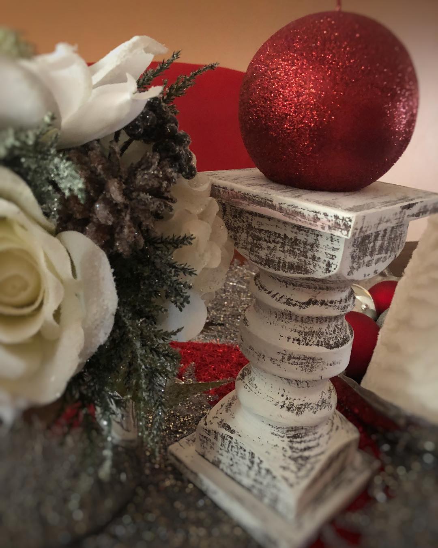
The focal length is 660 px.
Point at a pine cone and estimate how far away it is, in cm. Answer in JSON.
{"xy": [118, 197], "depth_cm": 31.6}
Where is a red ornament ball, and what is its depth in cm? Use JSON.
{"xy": [328, 102], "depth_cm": 32.0}
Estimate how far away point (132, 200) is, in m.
0.325
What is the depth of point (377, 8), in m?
0.306
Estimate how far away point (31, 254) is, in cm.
29.6
